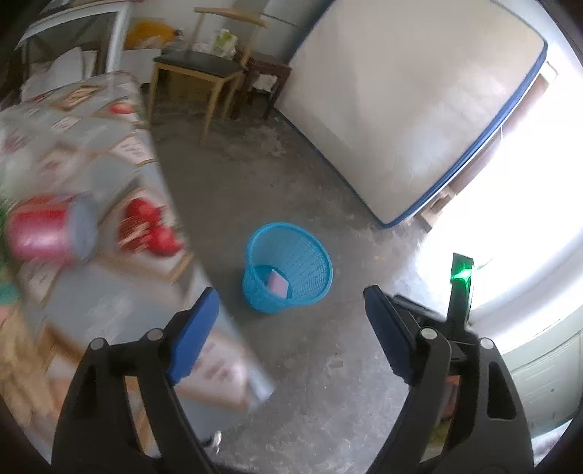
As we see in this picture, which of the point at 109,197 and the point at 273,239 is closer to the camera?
the point at 109,197

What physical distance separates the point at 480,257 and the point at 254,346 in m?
2.732

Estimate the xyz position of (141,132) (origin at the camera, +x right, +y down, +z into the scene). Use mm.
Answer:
(-255, -168, 287)

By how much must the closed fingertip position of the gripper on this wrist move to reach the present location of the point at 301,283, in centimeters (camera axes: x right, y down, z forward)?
(3.1, 13.6, 60.7)

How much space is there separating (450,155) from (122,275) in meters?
1.351

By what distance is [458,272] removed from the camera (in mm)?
198

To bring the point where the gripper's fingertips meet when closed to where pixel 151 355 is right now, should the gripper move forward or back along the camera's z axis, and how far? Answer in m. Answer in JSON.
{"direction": "back", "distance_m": 0.073}

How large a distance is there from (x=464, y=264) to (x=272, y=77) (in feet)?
4.747

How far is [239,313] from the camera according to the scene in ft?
2.166

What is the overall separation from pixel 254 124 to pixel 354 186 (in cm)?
79.1

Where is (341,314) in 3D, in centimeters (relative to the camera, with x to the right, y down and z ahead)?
(18.9, 32.1, 82.2)

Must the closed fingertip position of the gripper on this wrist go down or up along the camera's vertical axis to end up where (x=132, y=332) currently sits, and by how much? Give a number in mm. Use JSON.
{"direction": "down", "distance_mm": 48}

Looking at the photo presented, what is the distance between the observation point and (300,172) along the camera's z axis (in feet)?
4.145

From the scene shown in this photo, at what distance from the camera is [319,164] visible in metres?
1.426

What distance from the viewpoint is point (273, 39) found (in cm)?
130.3

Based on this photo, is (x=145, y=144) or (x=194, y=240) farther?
(x=194, y=240)

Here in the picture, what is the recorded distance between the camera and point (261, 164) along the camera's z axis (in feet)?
3.770

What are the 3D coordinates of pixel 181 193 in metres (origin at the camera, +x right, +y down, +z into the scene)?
(-0.451, -0.158, 0.822)

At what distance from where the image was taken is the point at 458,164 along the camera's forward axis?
918 mm

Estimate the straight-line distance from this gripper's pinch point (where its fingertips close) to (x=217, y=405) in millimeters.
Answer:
119

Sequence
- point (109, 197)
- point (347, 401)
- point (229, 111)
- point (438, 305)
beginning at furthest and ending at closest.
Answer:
point (229, 111)
point (438, 305)
point (347, 401)
point (109, 197)

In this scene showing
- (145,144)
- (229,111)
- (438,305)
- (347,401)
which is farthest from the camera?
(229,111)

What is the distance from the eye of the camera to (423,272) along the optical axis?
1.258 meters

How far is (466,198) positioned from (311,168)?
74.83 inches

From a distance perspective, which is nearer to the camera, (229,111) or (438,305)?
(438,305)

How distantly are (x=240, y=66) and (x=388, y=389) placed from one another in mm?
1676

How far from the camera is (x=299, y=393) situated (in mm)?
572
